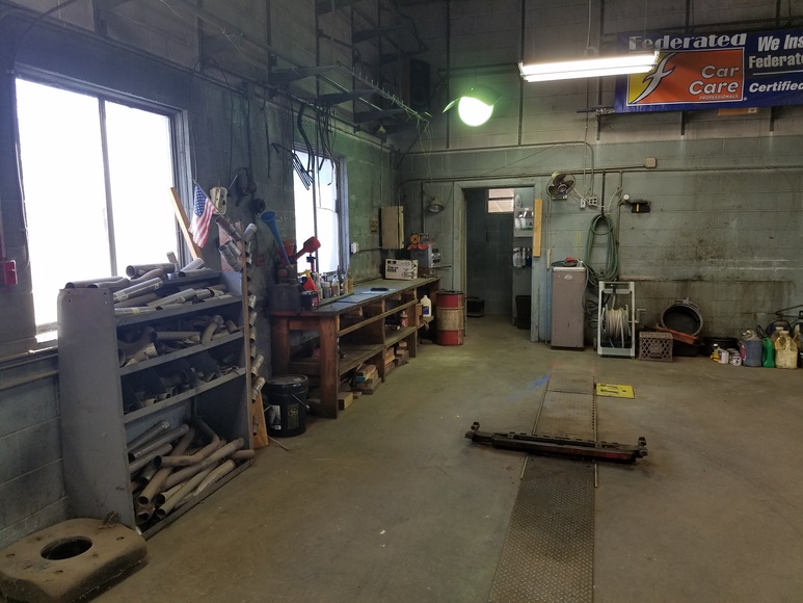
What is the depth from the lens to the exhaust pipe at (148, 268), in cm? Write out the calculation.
Edges: (125, 272), (176, 268)
Physical size across the view ≈ 27.4 cm
Size in the image = √((176 − 125)² + (272 − 268)²) = 51 px
Focal length ≈ 600 px
Distance from the camera = focal length × physical size ÷ size in the image = 600 × 27.4 ÷ 51 = 322.4 cm
